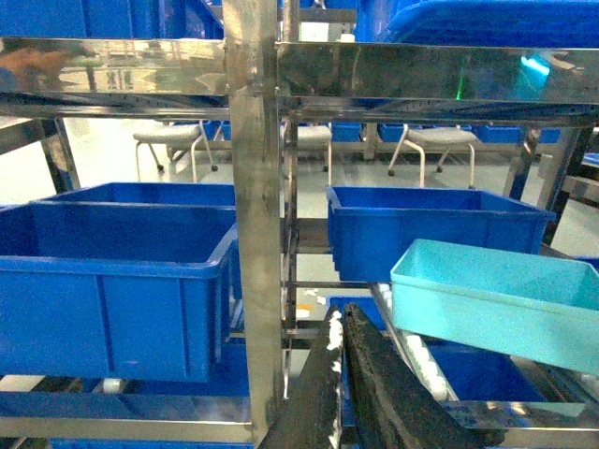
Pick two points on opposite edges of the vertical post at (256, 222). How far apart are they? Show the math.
Real size: about 3.6 cm
Opposite edges: (237, 223), (279, 222)
Size in the image = sqrt((279 - 237)^2 + (223 - 222)^2) = 42 px
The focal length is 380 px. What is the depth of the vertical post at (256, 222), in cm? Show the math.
Distance = focal length * real size / size in the image = 380 * 3.6 / 42 = 32.6 cm
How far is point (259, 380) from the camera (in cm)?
41.5
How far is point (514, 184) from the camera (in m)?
1.090
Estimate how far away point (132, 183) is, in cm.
114.3
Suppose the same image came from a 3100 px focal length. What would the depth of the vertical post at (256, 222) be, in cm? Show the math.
Distance = focal length * real size / size in the image = 3100 * 3.6 / 42 = 265.7 cm
